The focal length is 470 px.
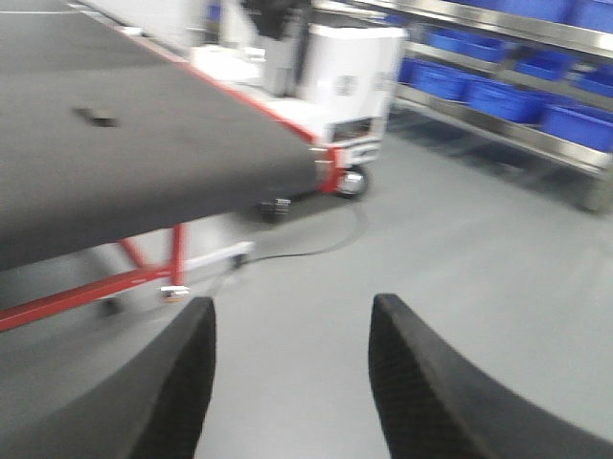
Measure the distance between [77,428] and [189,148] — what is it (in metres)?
0.734

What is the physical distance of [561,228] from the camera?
249.6 centimetres

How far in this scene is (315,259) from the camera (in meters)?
1.921

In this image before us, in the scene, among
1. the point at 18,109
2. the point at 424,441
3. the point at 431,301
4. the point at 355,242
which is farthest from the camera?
the point at 355,242

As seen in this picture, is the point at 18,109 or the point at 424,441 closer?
the point at 424,441

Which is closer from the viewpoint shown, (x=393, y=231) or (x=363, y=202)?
(x=393, y=231)

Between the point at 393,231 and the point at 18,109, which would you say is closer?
the point at 18,109

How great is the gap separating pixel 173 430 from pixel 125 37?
1.550 m

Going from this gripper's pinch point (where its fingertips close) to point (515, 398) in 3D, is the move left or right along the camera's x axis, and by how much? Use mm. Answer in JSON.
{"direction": "right", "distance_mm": 34}

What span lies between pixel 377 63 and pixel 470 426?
213.0cm

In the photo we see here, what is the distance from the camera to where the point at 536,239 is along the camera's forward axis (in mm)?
2337

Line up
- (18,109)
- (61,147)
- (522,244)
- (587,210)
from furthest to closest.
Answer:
1. (587,210)
2. (522,244)
3. (18,109)
4. (61,147)

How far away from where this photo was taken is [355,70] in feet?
6.580

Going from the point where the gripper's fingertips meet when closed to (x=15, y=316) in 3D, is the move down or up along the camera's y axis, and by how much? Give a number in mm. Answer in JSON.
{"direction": "down", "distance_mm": 257}

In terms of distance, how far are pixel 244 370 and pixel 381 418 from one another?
133.3 cm

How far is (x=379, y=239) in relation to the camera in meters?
2.135

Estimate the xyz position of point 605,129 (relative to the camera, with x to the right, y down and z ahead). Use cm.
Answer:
(163.0, -41.2, 250.4)

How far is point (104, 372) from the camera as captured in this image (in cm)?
130.0

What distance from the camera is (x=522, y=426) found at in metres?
0.067

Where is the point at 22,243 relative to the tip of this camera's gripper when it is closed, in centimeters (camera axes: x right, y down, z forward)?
(-32.8, 1.3, 45.2)

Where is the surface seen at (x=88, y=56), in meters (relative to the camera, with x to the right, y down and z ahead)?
(-0.520, -0.380, 1.197)

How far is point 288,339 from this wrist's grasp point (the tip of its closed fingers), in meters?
1.431

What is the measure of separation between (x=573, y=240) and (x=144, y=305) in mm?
2073

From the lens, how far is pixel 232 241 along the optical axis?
1969 mm

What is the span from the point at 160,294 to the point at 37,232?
3.493 ft

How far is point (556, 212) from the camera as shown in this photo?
8.688 feet

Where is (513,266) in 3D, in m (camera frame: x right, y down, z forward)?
(0.960, 0.258, 2.093)
